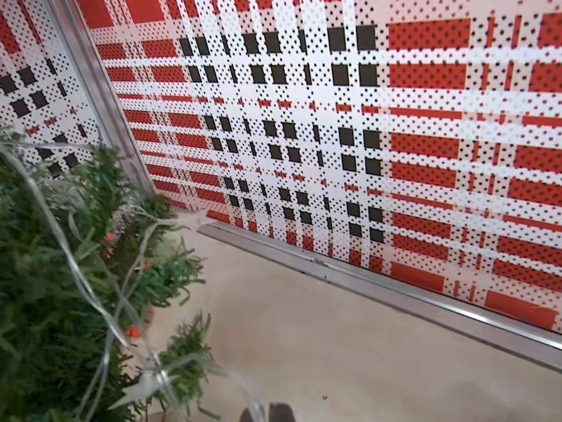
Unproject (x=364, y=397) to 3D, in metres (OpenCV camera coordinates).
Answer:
(0.082, 0.173, 0.370)

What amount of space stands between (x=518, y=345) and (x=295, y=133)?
0.332m

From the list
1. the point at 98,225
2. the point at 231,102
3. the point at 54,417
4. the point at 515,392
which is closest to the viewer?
the point at 54,417

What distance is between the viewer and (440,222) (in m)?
0.440

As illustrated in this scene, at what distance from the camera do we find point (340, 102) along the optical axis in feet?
1.388

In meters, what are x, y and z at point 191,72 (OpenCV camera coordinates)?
(-0.126, -0.179, 0.523)

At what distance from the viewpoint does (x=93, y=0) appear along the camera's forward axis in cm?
54.5

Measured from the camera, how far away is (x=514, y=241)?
40.1 centimetres

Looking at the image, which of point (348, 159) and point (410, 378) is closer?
point (410, 378)

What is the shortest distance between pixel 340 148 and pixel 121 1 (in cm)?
35.8

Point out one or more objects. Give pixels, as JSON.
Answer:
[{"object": "string light", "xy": [93, 295]}]

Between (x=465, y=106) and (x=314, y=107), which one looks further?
(x=314, y=107)

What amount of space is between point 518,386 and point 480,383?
0.105 ft

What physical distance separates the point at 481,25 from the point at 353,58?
0.114m

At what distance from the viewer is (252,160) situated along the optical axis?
558 mm

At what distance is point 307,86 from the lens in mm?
435

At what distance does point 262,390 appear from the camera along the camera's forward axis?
39.3 cm

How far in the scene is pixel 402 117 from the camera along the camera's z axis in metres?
0.393
